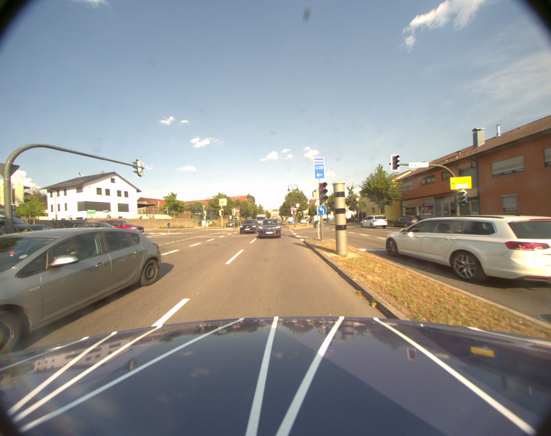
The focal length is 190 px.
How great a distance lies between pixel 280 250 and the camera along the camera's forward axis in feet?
32.9

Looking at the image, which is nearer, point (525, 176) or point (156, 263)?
point (156, 263)

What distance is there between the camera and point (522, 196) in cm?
1531

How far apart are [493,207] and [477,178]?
298 centimetres

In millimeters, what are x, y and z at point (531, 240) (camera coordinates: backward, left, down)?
(-3550, -4681, 372)

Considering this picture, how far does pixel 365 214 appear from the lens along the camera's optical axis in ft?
145

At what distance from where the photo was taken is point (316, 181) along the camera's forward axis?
11402 millimetres

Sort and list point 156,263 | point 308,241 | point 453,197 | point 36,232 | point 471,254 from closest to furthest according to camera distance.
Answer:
1. point 471,254
2. point 156,263
3. point 308,241
4. point 36,232
5. point 453,197

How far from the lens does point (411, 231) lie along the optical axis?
6244 millimetres

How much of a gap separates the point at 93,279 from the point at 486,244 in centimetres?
746

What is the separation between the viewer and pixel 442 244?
192 inches

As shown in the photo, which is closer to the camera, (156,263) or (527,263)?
(527,263)

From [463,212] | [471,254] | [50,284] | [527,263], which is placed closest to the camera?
[50,284]

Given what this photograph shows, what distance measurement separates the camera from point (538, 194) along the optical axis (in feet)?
47.0

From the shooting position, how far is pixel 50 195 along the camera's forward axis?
130 feet

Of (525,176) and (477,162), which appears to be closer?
(525,176)

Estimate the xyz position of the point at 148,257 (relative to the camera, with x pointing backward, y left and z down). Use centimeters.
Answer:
(-471, 313, 91)

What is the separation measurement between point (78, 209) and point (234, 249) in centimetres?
4471

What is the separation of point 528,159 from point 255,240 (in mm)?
21933

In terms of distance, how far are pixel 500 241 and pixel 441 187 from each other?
80.4ft

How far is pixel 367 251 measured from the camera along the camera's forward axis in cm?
904

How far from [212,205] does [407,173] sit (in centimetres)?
4067

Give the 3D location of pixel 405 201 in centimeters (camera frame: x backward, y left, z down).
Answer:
(-2994, -1992, -290)
